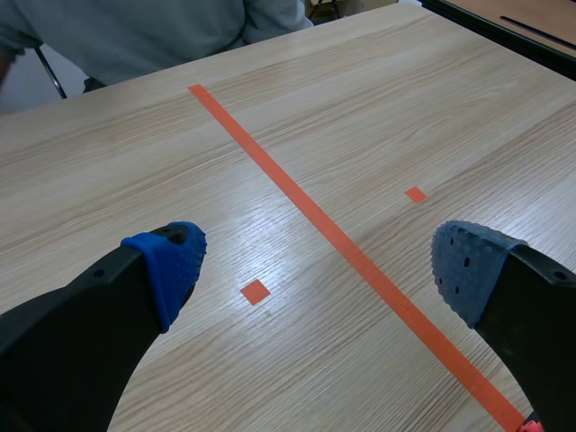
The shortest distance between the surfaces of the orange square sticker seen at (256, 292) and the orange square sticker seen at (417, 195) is 197mm.
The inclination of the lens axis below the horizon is 53°.
